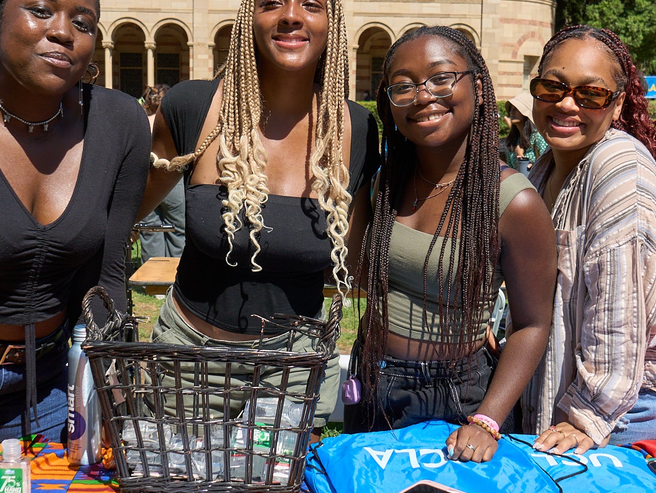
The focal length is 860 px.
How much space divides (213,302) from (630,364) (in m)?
1.19

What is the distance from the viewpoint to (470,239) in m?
2.36

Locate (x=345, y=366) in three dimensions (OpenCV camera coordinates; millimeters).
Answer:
(93, 651, 4667)

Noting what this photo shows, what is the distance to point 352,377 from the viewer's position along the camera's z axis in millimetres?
2587

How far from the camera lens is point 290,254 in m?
2.52

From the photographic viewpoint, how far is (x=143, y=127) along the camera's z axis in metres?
2.43

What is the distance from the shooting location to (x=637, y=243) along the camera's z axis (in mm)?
2324

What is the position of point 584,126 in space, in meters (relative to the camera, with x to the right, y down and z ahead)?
(0.76, -0.36, 2.57)

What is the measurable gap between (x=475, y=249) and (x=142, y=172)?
37.5 inches

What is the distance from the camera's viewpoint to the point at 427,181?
2.54 meters

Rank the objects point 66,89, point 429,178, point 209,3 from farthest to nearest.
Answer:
1. point 209,3
2. point 429,178
3. point 66,89

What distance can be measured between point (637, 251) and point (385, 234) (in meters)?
0.68

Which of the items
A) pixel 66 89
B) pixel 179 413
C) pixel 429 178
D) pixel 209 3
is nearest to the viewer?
pixel 179 413

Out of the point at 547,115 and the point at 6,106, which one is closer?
the point at 6,106

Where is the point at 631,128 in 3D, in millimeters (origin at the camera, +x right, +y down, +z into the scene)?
(950, -371, 2709)

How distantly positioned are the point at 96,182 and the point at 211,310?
55 centimetres

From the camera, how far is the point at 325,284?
128 inches

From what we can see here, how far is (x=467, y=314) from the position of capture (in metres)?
2.41

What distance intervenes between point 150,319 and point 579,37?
5.93m

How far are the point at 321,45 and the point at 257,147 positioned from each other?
0.37 m

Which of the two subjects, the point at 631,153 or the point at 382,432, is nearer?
the point at 382,432

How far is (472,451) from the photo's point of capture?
6.43 ft
